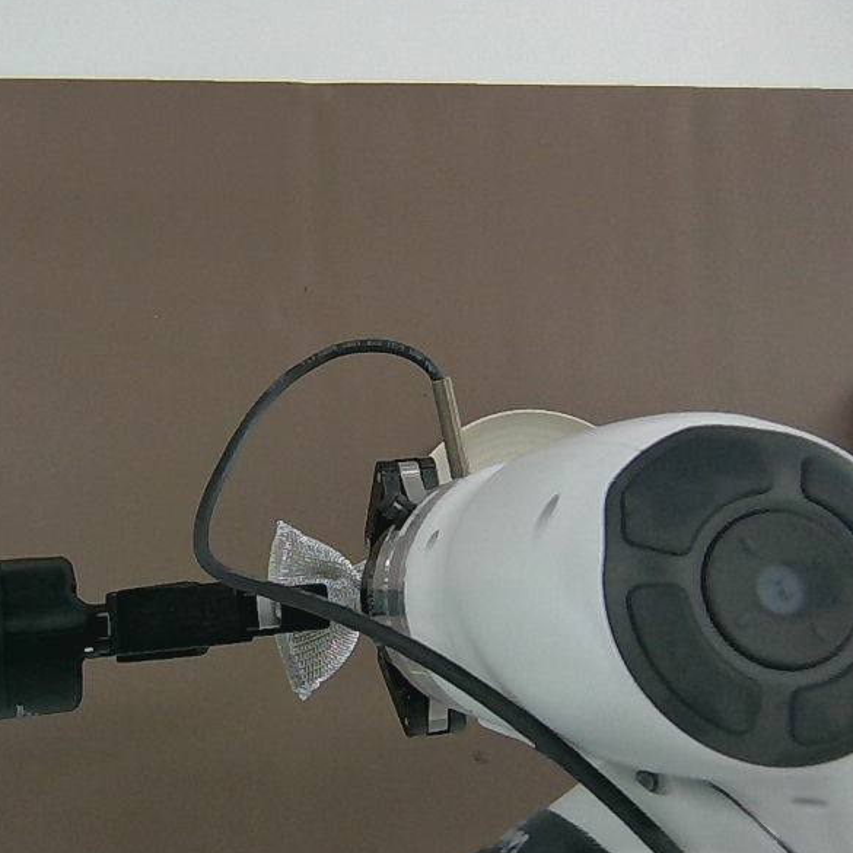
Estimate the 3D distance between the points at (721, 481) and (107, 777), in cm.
71.7
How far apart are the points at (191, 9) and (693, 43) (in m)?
0.458
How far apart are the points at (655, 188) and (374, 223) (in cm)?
25.2
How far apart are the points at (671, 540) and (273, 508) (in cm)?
66.2
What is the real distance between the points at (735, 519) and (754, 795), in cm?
6.7
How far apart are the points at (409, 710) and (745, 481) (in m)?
0.273
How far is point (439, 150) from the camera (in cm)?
89.0
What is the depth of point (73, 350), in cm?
87.8
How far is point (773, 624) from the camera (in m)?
0.196
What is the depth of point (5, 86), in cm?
88.9
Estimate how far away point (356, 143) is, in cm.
89.1
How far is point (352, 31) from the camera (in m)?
0.912
